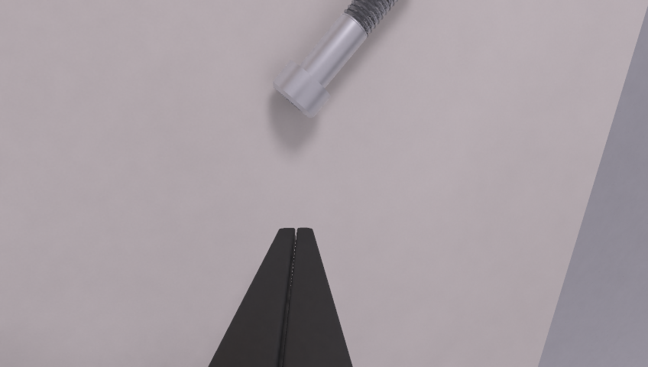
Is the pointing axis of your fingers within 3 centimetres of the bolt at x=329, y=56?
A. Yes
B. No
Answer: B.
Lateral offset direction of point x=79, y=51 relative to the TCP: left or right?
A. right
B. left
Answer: B.
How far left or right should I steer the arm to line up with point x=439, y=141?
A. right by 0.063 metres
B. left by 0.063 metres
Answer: A.
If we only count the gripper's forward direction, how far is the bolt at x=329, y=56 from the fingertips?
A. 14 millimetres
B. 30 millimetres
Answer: B.
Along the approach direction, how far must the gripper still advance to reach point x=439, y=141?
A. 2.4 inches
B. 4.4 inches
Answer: A.
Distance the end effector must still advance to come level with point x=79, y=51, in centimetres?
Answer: 1.8 centimetres
